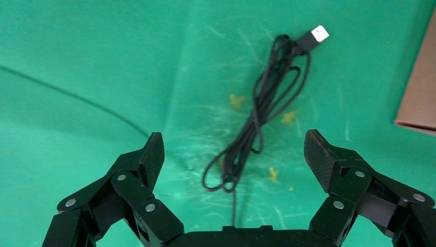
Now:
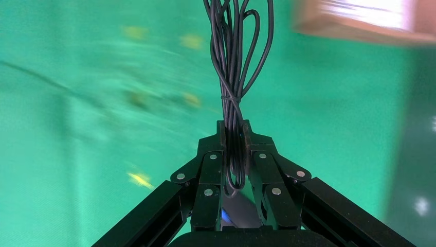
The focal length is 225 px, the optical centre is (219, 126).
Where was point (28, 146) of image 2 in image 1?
hidden
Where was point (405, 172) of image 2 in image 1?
out of view
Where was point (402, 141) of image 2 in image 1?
out of view
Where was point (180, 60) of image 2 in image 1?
[271, 135]
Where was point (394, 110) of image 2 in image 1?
out of view
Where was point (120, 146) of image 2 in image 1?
[193, 209]
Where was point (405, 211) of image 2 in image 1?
out of view
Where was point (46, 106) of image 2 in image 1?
hidden
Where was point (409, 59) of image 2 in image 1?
out of view
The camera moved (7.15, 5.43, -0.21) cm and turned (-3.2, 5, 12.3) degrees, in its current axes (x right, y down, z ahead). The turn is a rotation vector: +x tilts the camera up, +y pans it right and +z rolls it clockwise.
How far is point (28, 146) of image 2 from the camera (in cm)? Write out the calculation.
Same point in image 1: hidden, so can't triangulate
Depth ≈ 19.7 cm
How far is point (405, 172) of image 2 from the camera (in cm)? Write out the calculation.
Same point in image 1: out of view, so can't triangulate
Depth ≈ 34.2 cm
